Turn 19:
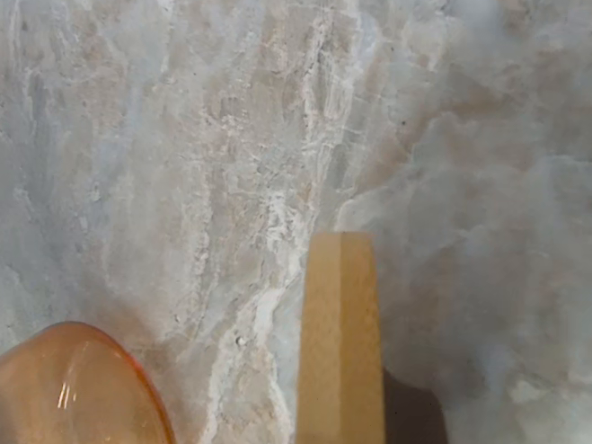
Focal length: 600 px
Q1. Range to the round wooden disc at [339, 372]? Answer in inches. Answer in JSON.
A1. {"answer_in": 3.5}

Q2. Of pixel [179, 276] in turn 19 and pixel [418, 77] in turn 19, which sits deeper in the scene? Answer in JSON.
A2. {"answer": "pixel [179, 276] in turn 19"}

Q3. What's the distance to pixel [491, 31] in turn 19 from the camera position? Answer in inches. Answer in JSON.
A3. {"answer_in": 5.5}

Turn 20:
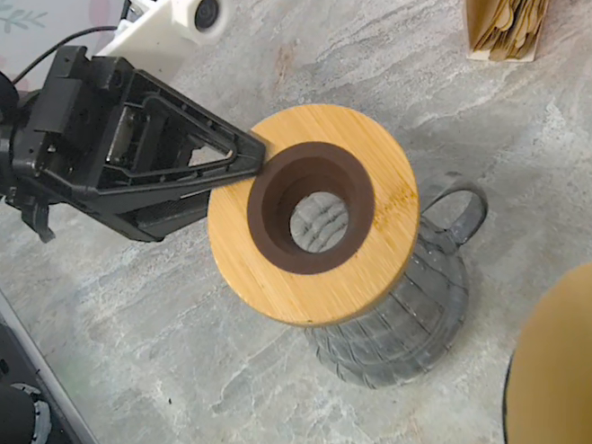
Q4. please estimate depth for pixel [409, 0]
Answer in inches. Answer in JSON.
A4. {"answer_in": 20.2}

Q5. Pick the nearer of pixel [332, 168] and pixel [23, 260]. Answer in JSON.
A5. {"answer": "pixel [332, 168]"}

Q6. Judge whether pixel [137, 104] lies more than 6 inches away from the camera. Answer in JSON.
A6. {"answer": true}

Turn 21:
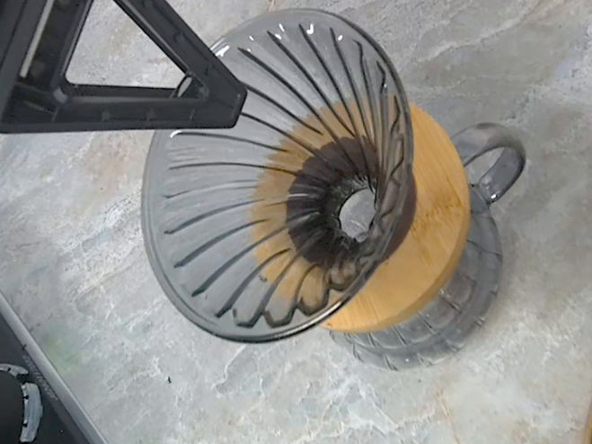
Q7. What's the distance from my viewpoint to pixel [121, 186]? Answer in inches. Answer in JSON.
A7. {"answer_in": 18.7}

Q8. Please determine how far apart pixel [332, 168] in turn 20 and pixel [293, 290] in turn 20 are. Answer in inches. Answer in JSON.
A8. {"answer_in": 2.3}

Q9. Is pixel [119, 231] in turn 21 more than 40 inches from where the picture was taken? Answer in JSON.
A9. {"answer": false}

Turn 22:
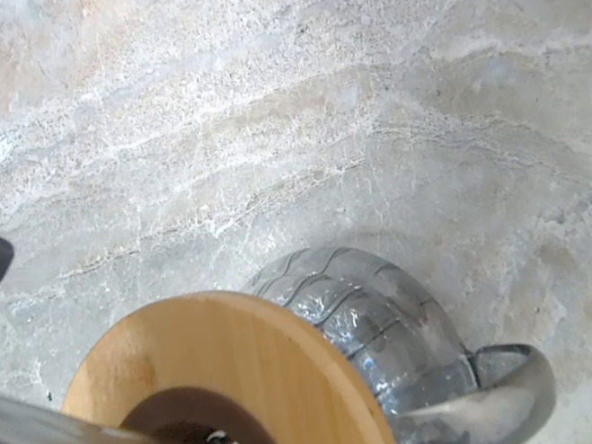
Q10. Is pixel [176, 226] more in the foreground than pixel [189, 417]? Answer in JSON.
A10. {"answer": false}

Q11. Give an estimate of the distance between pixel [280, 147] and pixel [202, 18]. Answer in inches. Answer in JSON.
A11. {"answer_in": 2.9}

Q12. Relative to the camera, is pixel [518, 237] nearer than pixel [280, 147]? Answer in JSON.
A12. {"answer": true}

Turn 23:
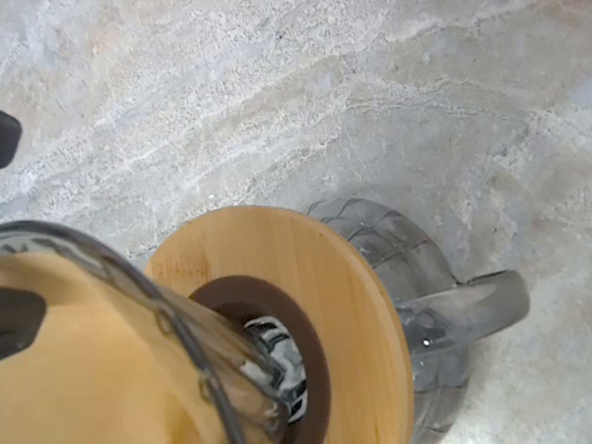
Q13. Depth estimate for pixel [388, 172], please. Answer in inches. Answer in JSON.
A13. {"answer_in": 11.0}

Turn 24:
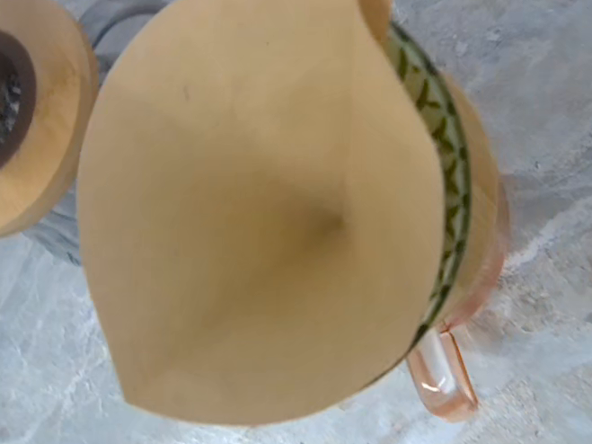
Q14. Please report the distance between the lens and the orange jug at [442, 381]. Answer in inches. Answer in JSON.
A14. {"answer_in": 8.3}

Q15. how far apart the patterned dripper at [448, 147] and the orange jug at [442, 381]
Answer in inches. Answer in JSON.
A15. {"answer_in": 4.4}

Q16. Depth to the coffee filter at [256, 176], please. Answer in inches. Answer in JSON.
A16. {"answer_in": 7.0}

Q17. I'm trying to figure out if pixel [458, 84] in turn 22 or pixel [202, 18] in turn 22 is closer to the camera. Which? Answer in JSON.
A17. {"answer": "pixel [458, 84] in turn 22"}

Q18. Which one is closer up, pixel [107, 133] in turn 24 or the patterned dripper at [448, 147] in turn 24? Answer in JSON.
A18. {"answer": "patterned dripper at [448, 147] in turn 24"}

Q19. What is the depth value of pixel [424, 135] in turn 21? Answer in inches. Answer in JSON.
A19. {"answer_in": 10.1}

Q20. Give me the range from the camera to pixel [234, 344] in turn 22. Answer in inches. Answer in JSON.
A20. {"answer_in": 5.7}

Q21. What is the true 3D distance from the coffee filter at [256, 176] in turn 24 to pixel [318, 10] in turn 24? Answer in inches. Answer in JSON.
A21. {"answer_in": 2.2}

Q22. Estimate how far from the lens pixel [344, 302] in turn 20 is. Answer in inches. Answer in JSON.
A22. {"answer_in": 10.6}

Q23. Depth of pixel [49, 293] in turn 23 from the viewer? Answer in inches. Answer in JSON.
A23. {"answer_in": 5.3}

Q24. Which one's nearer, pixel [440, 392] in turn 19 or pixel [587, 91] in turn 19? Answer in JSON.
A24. {"answer": "pixel [587, 91] in turn 19"}

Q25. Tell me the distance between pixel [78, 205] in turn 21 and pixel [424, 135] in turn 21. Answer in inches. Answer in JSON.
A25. {"answer_in": 12.7}

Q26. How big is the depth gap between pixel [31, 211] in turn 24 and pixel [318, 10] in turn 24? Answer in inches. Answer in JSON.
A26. {"answer_in": 4.3}

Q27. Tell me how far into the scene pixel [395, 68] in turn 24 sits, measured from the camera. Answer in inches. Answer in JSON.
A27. {"answer_in": 4.9}

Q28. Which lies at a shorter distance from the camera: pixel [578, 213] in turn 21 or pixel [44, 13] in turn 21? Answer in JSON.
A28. {"answer": "pixel [44, 13] in turn 21"}

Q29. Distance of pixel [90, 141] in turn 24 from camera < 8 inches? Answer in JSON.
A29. {"answer": true}

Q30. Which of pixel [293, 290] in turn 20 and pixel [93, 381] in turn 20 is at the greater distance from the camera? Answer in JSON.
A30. {"answer": "pixel [93, 381] in turn 20"}

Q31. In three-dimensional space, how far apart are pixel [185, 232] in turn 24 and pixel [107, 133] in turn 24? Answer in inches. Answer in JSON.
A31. {"answer_in": 1.2}

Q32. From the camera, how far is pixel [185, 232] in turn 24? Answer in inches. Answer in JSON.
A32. {"answer_in": 6.2}

